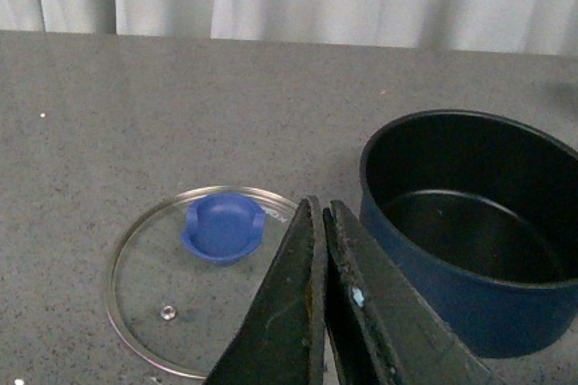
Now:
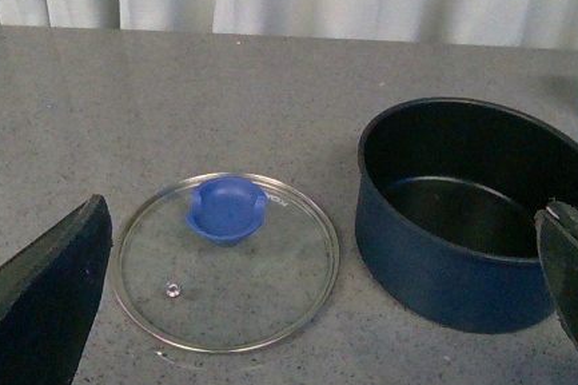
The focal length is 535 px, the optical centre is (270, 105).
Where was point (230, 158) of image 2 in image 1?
[228, 170]
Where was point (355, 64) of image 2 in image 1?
[356, 71]
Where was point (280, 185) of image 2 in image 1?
[279, 199]
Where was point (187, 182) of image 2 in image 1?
[184, 196]
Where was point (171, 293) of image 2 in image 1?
[166, 315]
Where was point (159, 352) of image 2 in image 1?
[154, 377]
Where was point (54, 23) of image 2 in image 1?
[49, 28]
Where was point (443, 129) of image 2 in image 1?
[447, 141]
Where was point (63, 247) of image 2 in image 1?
on the gripper
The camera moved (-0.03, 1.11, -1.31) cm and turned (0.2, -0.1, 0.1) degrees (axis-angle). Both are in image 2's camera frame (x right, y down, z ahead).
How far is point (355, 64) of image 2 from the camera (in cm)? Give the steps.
Match in image 1: (356, 71)
Lens distortion: small
Without the rotation = (356, 71) rotated by (-0.2, 0.1, -0.1) degrees = (357, 73)
Shift in y = 73 - 64 = 9 px, too small to triangulate
Depth by eye ≈ 67.4 cm
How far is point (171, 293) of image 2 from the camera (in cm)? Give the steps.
Match in image 1: (166, 315)
Lens distortion: small
Without the rotation = (166, 315) rotated by (-0.2, 0.1, -0.1) degrees = (167, 317)
Shift in y = 317 - 293 = 24 px
Pixels from centre = 317 - 105 = 212 px
Depth = (focal length · move down - pixels from centre · move ahead) / shift = (535 · 1.11 - 212 · (-1.31)) / 24 = (593.85 - (-277.72)) / 24 = 871.57 / 24 = 36.3 cm
